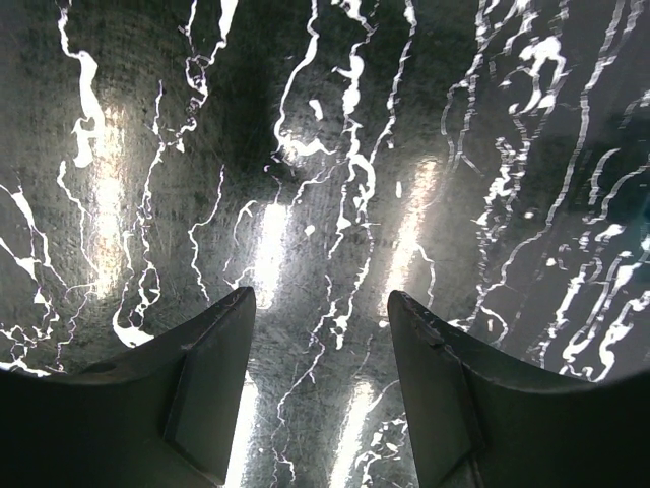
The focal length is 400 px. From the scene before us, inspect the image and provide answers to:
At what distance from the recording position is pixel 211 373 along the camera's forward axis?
0.094 metres

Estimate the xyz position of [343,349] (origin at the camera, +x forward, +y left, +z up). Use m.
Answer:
(0.276, -0.012, -0.071)

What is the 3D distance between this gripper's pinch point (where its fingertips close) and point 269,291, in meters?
0.101

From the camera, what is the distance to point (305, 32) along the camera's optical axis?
19.5cm

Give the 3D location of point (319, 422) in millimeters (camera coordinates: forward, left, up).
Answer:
(297, 5, -131)

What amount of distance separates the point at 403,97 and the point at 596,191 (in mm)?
167

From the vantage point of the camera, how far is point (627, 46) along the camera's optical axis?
243mm

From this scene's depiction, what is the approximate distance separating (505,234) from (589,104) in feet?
0.318

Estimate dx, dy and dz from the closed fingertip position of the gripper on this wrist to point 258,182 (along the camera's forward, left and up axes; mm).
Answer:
(69, 36, 55)

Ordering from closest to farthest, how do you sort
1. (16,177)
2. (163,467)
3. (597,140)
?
(163,467)
(16,177)
(597,140)

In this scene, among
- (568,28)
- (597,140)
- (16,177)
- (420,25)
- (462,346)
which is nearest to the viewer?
(462,346)

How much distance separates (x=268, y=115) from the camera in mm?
206

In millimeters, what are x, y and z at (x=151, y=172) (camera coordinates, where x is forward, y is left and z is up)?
(202, 90, 39)

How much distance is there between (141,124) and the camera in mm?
193

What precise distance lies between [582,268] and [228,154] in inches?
10.92

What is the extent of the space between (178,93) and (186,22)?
0.031 metres

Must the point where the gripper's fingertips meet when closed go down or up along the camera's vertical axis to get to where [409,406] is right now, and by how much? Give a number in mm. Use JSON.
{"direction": "down", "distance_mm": 29}

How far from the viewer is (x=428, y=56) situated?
21.5 cm

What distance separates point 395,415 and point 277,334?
0.423 feet

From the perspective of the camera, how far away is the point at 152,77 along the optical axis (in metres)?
0.186

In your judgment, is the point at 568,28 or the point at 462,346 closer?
the point at 462,346

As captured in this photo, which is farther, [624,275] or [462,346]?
[624,275]

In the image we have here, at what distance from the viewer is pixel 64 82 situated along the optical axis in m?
0.178

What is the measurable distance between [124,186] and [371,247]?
14.4 cm

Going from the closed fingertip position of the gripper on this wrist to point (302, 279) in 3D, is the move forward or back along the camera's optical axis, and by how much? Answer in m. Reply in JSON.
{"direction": "forward", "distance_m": 0.098}

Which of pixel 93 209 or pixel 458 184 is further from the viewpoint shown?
pixel 458 184

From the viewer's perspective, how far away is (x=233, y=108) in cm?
20.0
